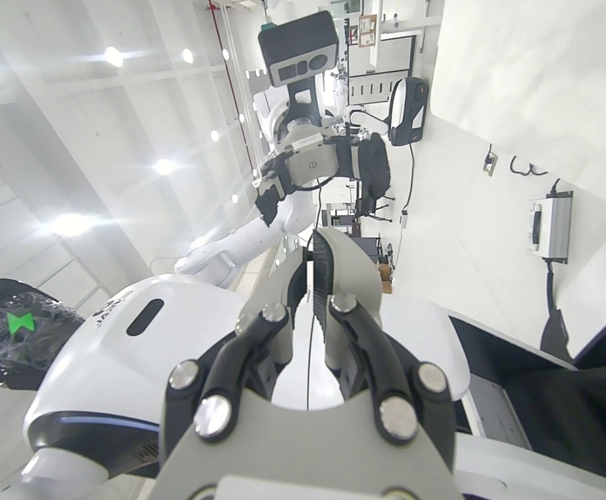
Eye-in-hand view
The picture puts the surface at (163,124) at a depth of 481 centimetres.
The z-distance from the camera to the surface at (108,252) is 421 centimetres.
Of the two, the surface at (224,0) and the surface at (368,71), the farther is the surface at (224,0).
Between the surface at (60,76) and the surface at (545,42), the nearer to the camera turns out to be the surface at (545,42).
The camera is separated from the surface at (132,128) by 429 centimetres.
